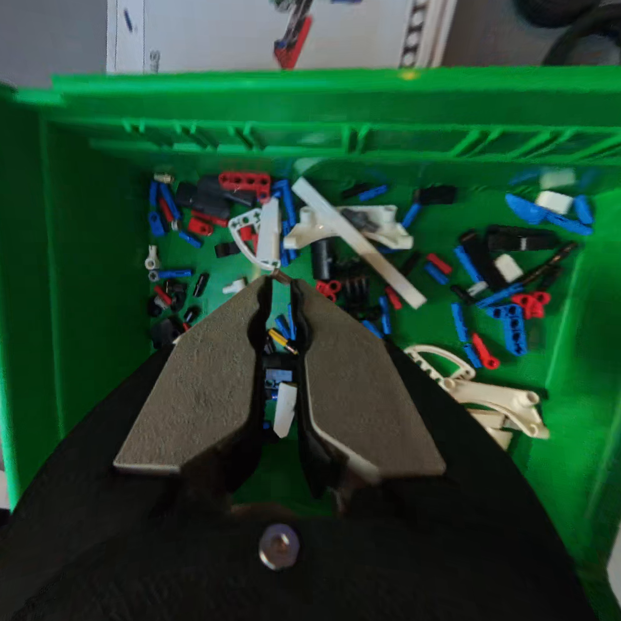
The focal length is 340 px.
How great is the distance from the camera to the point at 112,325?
0.196 m

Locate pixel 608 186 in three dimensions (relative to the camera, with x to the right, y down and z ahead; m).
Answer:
(0.143, -0.060, 0.178)

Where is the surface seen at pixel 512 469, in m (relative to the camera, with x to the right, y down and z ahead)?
(0.038, 0.031, 0.068)

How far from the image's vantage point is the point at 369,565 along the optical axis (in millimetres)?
49

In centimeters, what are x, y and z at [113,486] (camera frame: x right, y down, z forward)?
(-3.7, 3.2, 5.8)

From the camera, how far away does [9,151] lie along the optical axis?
0.128 metres

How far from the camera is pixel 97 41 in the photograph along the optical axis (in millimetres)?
202

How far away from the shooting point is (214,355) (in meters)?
0.089

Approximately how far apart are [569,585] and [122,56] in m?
0.287

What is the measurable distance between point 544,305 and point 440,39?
153mm

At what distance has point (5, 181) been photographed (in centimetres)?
12.8

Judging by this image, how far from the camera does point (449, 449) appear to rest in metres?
0.070

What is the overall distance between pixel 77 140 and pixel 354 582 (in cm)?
20.4

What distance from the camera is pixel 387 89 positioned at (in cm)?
10.5

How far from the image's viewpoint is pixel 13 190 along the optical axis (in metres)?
0.131

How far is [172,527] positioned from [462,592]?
42 mm

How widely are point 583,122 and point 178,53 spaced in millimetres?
204

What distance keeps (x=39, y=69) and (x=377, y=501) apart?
312 millimetres
